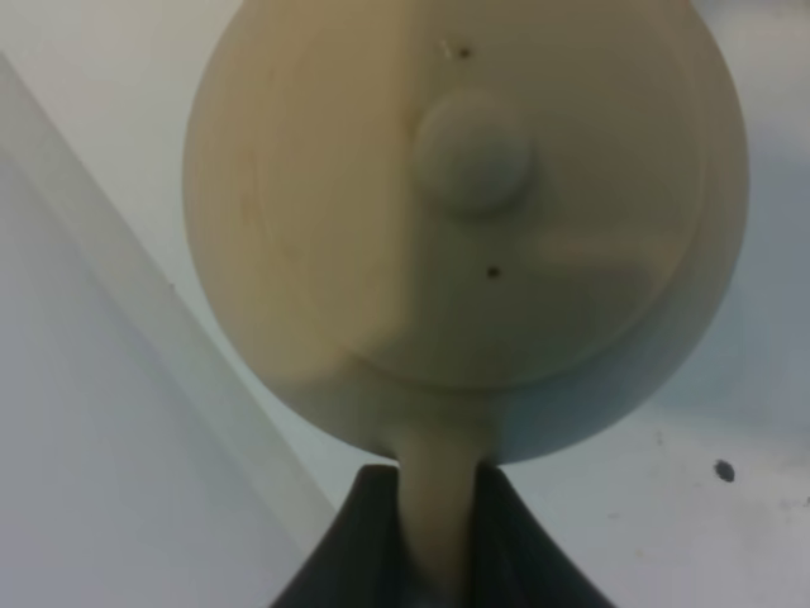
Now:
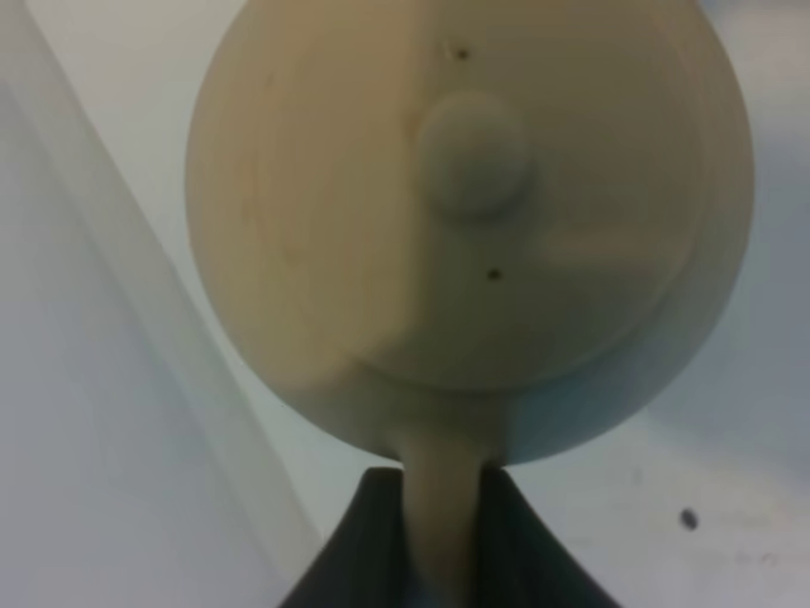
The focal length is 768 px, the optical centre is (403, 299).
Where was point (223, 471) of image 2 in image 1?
[259, 483]
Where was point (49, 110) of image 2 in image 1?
[43, 145]
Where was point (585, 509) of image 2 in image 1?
[617, 476]
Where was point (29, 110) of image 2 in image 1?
[24, 148]
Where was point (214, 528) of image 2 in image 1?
[257, 541]
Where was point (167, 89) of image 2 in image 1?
[149, 106]
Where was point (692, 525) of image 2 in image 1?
[728, 478]
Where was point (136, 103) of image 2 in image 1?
[122, 125]
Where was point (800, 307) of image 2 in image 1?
[803, 231]
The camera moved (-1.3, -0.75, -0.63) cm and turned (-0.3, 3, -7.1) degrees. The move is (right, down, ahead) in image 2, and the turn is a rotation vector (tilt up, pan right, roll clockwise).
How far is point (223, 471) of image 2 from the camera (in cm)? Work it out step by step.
Same point in image 1: (259, 483)
Lens distortion: small
Corrected for the turn = (259, 483) rotated by (0.3, -3, 7.1) degrees = (195, 459)
Shift in x = 195 − 223 = -28 px
Pixels from centre = 195 − 403 = -208 px
Depth = (focal length × move right − pixels from centre × move ahead) / shift = (768 × (-1.3) − (-208) × (-0.63)) / (-28) = (-998.4 − 131.04) / (-28) = -1129.44 / (-28) = 40.3 cm
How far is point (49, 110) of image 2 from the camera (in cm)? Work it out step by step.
Same point in image 1: (43, 145)
Lens distortion: small
Corrected for the turn = (43, 145) rotated by (0.3, -3, 7.1) degrees = (15, 90)
Shift in x = 15 − 49 = -34 px
Pixels from centre = 15 − 403 = -388 px
Depth = (focal length × move right − pixels from centre × move ahead) / shift = (768 × (-1.3) − (-388) × (-0.63)) / (-34) = (-998.4 − 244.44) / (-34) = -1242.84 / (-34) = 36.6 cm
